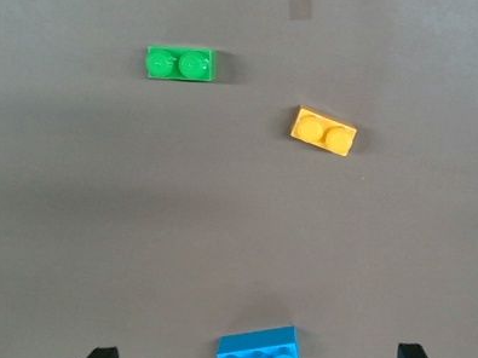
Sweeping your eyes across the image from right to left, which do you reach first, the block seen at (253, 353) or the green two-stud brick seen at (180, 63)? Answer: The block.
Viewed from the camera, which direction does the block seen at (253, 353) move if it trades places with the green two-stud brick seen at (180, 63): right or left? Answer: Left.
